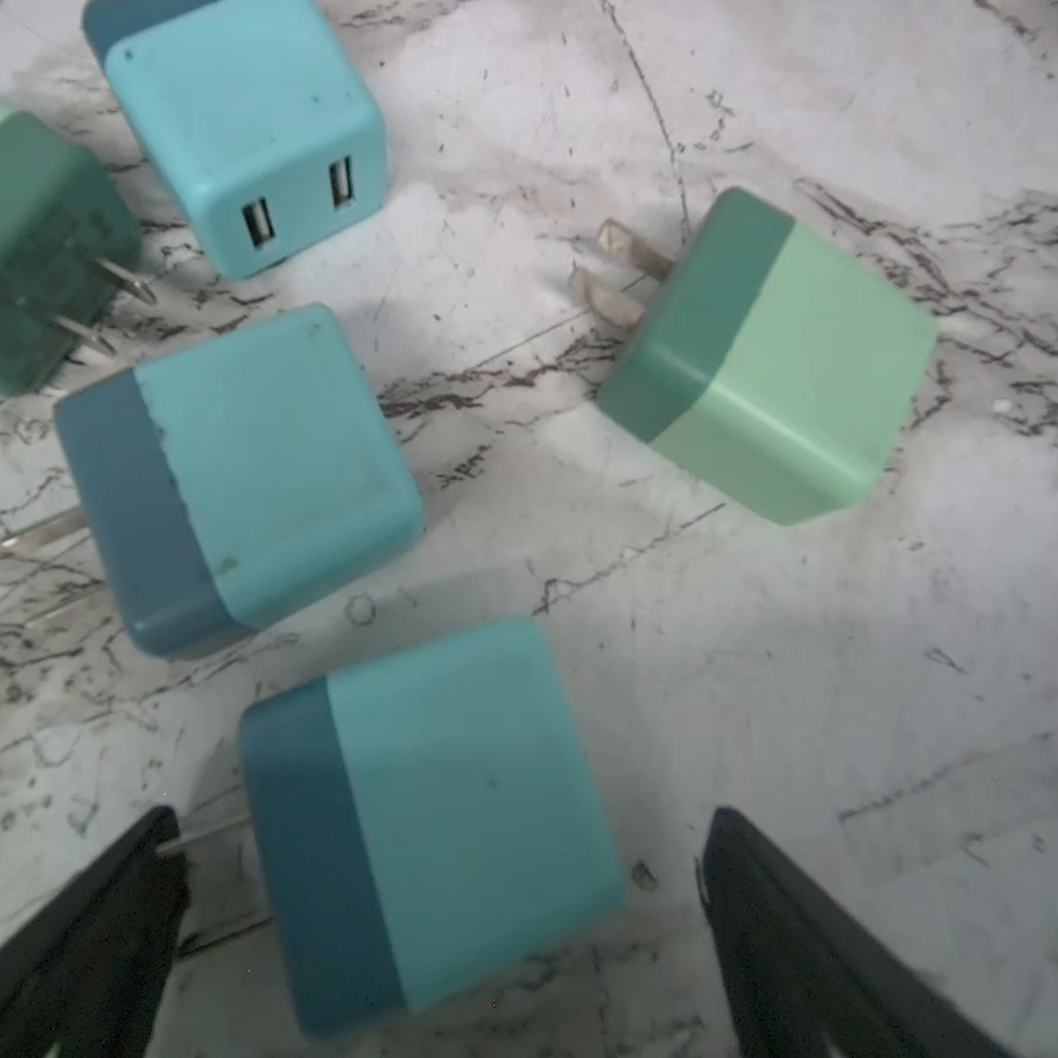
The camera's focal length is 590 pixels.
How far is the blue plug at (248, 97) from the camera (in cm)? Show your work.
Physical span: about 3.9 cm
Edges: (145, 153), (341, 47)
Span in pixels = sqrt((341 - 145)^2 + (153 - 47)^2) = 223 px
Distance = focal length * physical span / span in pixels = 590 * 3.9 / 223 = 10.3 cm
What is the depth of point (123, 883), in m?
0.077
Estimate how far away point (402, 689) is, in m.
0.083
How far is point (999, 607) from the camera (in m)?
0.120
